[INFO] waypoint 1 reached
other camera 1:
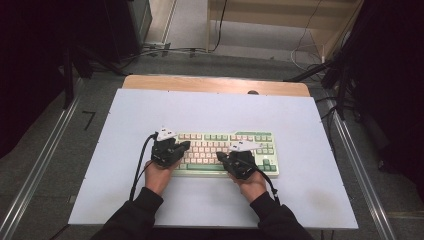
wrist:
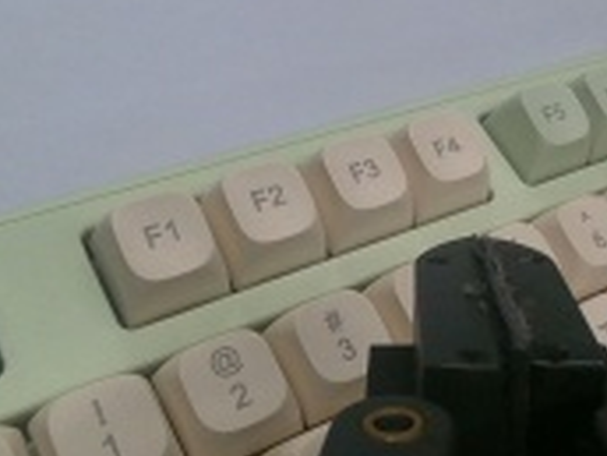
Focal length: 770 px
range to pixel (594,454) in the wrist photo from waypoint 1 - 6.7 cm.
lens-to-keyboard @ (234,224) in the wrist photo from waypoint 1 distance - 12.9 cm.
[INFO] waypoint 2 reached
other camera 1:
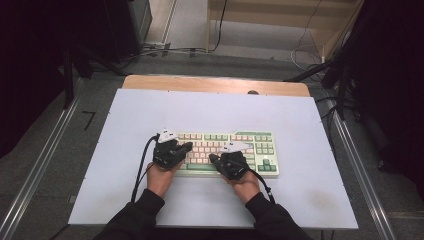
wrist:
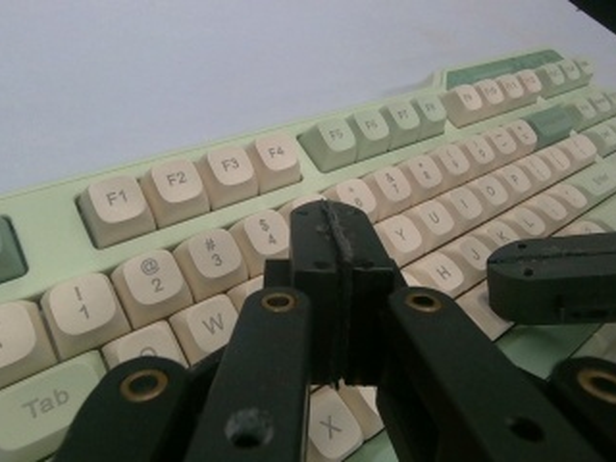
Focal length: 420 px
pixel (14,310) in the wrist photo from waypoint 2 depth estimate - 9.5 cm.
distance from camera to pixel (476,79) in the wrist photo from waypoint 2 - 23.7 cm.
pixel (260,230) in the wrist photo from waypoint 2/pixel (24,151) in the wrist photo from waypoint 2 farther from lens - Pixel (24,151) in the wrist photo from waypoint 2.
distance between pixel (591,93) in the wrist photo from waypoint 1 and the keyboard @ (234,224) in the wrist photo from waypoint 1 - 8.6 cm.
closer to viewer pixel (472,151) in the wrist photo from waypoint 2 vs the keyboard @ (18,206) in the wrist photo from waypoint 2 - The keyboard @ (18,206) in the wrist photo from waypoint 2.
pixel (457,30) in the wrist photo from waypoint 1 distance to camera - 23.6 cm.
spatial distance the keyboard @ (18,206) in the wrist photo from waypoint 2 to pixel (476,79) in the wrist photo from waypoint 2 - 22.8 cm.
